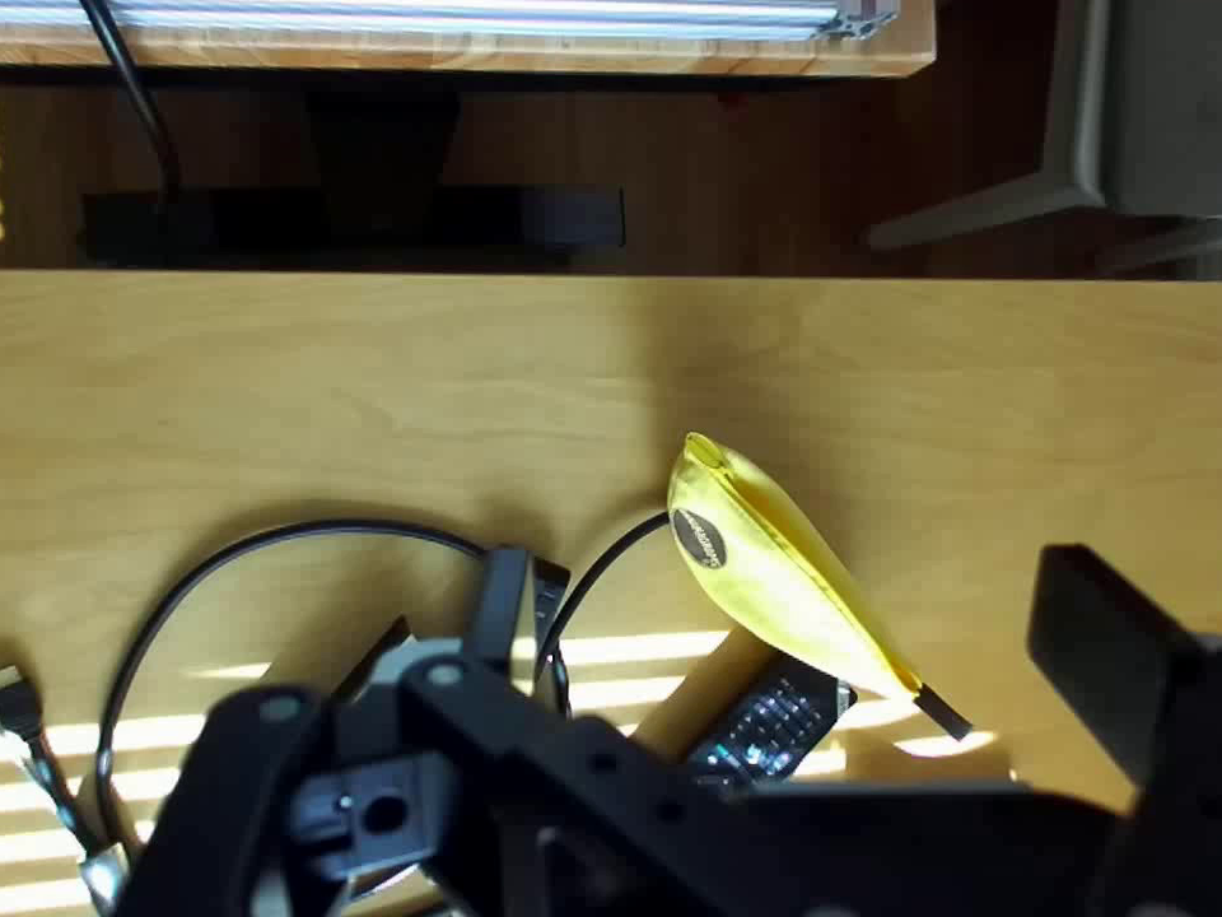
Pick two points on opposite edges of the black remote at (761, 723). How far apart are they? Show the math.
Actual size ≈ 5.7 cm
Opposite edges: (737, 702), (802, 760)
Size in the image = √((802 - 737)² + (760 - 702)²) = 87 px
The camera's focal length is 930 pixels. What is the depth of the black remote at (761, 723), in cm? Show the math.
Depth = focal length × actual size / size in the image = 930 × 5.7 / 87 = 60.9 cm
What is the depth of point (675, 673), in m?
0.591
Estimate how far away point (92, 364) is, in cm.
49.1
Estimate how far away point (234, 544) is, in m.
0.513
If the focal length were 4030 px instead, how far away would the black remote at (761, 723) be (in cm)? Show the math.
Depth = focal length × actual size / size in the image = 4030 × 5.7 / 87 = 264.0 cm
